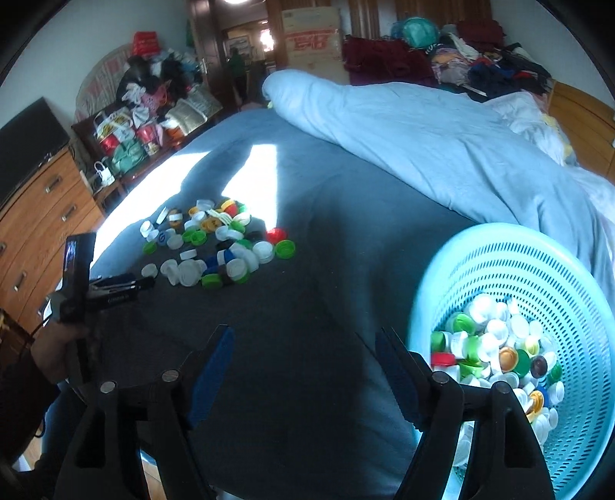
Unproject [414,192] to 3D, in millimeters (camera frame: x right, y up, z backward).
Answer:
(243, 158, -458)

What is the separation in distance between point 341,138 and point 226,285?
0.529 m

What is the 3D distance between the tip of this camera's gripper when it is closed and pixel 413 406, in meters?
0.076

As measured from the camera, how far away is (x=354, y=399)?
0.216 m

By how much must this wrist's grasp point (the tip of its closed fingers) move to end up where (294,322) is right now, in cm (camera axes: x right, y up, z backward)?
(-1.2, -3.3, -15.4)

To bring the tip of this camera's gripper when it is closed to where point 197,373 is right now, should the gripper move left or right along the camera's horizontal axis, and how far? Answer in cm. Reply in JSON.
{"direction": "left", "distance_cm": 3.9}

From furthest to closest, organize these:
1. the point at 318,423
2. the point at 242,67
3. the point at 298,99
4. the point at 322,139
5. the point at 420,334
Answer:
1. the point at 242,67
2. the point at 298,99
3. the point at 322,139
4. the point at 318,423
5. the point at 420,334

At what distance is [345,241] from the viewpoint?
373mm

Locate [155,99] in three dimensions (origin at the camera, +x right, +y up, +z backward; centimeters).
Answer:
(-105.1, 118.3, -112.6)

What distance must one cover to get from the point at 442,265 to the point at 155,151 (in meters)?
1.693

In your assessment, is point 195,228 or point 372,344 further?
point 195,228

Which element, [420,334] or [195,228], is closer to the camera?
[420,334]

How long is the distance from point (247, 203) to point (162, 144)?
52.56 inches

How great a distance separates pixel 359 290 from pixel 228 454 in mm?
260

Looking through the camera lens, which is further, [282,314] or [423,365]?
[282,314]

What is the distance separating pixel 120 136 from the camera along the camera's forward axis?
3.241ft

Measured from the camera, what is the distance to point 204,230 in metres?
0.414

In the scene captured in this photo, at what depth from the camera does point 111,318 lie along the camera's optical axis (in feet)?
0.969

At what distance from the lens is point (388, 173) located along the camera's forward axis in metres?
0.514

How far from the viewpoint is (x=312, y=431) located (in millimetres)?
198

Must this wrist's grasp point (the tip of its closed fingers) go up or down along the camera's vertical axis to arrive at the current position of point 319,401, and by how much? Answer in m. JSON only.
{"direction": "down", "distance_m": 0.106}

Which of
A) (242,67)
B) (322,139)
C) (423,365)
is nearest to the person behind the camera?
(423,365)

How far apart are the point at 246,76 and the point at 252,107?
68.9 centimetres

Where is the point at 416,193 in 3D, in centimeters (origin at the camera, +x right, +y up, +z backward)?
(24.6, 15.6, -45.5)

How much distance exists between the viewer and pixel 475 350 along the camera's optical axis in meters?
0.189

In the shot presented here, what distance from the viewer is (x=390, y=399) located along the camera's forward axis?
0.211 meters

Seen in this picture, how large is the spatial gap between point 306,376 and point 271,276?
0.149 meters
